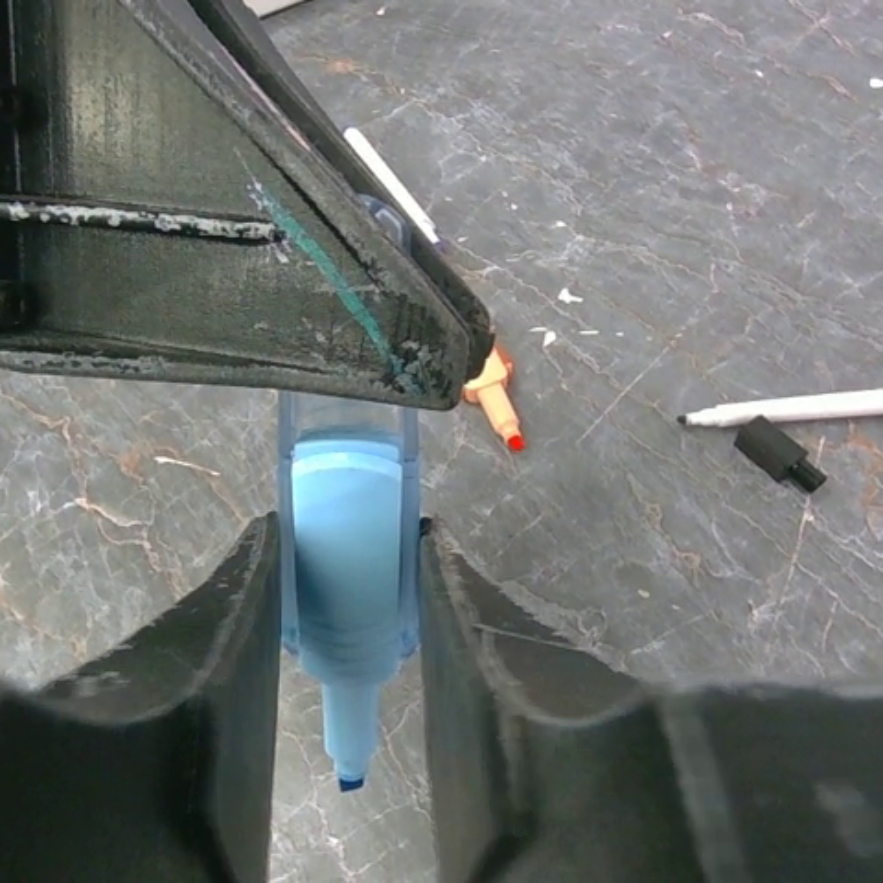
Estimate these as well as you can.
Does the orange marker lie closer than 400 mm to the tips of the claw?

yes

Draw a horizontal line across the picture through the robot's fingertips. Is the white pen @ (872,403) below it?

no

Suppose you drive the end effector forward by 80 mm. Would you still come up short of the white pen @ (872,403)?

yes

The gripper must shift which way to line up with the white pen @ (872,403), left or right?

right

